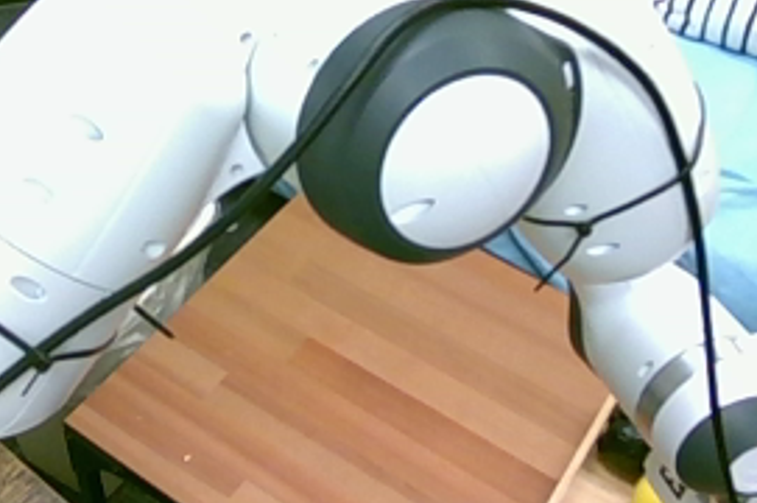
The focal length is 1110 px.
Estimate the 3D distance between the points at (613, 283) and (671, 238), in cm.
3.9
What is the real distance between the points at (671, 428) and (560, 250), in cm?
21.5
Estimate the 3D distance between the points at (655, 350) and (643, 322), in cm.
2.3
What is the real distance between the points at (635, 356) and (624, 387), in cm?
2.3
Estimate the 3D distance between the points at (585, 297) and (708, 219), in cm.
20.6
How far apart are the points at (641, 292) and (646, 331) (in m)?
0.029
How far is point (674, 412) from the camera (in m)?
0.692
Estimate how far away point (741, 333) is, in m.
0.714
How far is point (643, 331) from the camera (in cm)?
73.0
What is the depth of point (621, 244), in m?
0.531
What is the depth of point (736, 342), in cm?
70.0
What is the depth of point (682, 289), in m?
0.746
